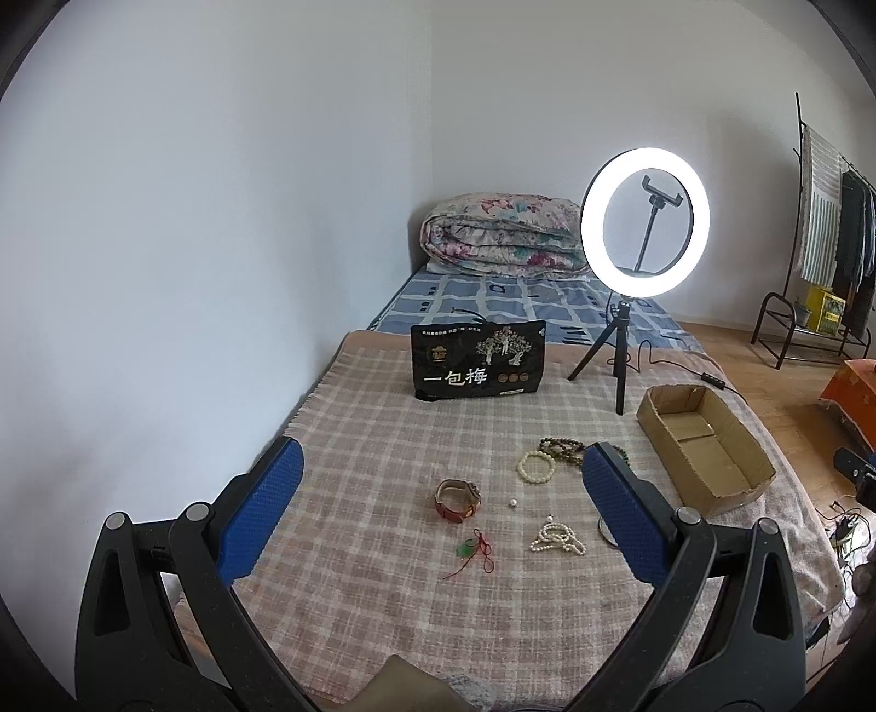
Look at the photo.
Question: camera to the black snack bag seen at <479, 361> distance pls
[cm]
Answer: About 59.2 centimetres from the camera.

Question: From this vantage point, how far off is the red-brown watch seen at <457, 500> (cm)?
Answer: About 41.5 centimetres.

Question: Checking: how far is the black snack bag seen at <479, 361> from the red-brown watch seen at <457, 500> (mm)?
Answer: Approximately 255 millimetres.

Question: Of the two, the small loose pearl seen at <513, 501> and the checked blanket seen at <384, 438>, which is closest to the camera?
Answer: The nearer one is the small loose pearl.

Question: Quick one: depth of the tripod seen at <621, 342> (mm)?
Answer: Looks like 560 millimetres.

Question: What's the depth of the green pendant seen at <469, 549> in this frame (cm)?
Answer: It's roughly 34.9 centimetres from the lens.

